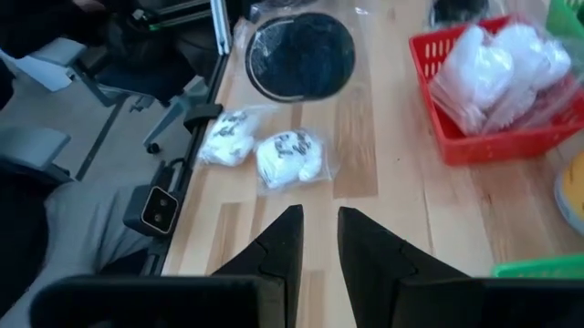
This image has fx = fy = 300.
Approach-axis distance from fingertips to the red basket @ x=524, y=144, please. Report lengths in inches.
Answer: Around 5.8 in forward.
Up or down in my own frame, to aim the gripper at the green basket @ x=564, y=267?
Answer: To aim directly at the green basket @ x=564, y=267, the end effector must shift, in its own frame, down.
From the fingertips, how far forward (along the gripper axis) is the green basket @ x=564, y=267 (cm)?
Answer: 5.3 cm along the approach axis.
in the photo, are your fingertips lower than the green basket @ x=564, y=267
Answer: No.
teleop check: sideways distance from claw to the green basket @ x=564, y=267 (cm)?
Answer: Roughly 15.8 cm right for the green basket @ x=564, y=267.
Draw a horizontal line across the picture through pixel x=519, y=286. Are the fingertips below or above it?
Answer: In the picture, the fingertips are above pixel x=519, y=286.
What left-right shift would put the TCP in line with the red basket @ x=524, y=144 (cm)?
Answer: About 18.8 cm right, I think.
